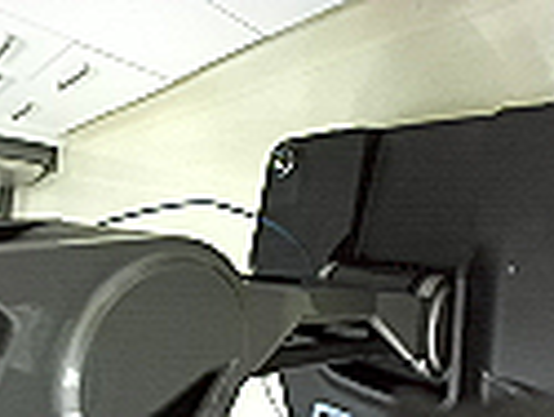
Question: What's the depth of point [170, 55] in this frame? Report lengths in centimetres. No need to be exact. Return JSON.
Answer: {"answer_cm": 126}

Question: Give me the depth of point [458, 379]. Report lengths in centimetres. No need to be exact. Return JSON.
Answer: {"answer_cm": 46}

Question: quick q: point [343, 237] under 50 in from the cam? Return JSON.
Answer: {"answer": true}

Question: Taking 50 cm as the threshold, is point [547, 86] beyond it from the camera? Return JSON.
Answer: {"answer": true}

